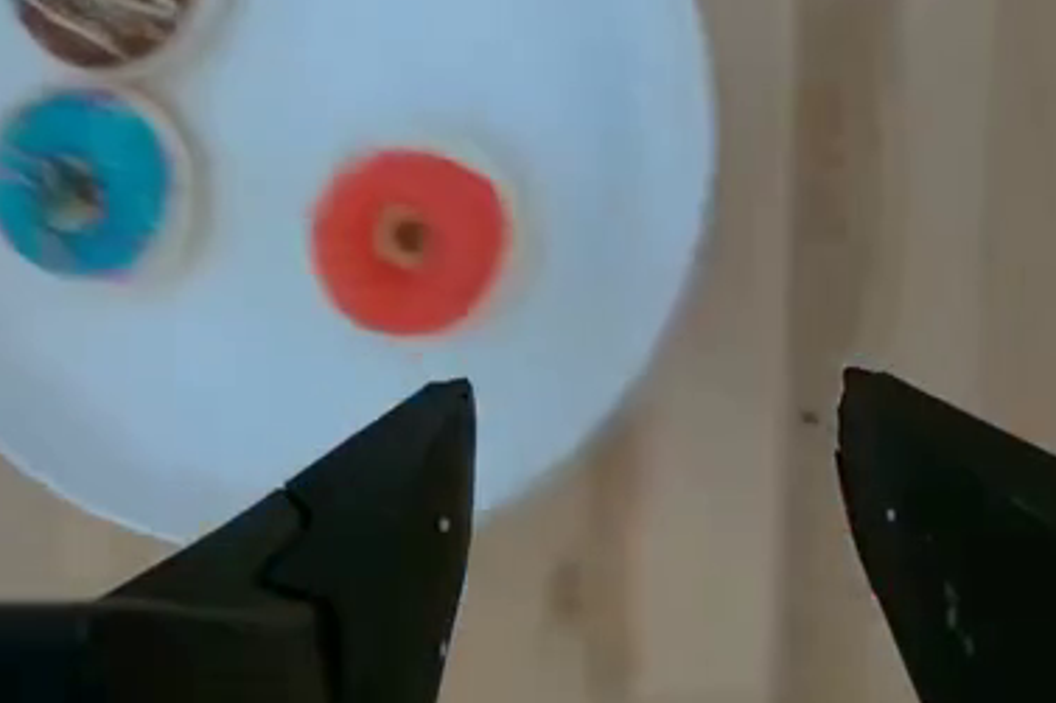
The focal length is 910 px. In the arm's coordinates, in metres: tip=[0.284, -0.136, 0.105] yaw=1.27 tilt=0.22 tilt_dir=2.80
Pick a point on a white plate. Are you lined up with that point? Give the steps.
White plate: pixel (586, 35)
Where the gripper would land: (607, 267)
Offset right in the picture ≈ -0.005 m
Offset up in the picture ≈ 0.053 m
Picture right, in the arm's axes = (cos(yaw), sin(yaw)) = (cos(1.27), sin(1.27)) = (0.296, 0.955)
Picture up, in the arm's axes = (-sin(yaw), cos(yaw)) = (-0.955, 0.296)
Move = offset right · picture right + offset up · picture up = -0.005 · (0.296, 0.955) + 0.053 · (-0.955, 0.296) = (-0.052, 0.011) m
Target = tip + move = (0.284, -0.136) + (-0.052, 0.011) = (0.232, -0.125) m
Length of the move = √((-0.052)² + 0.011²) = 0.053 m
Lined up (within 0.02 m)? 0.053 ≥ 0.02, so no
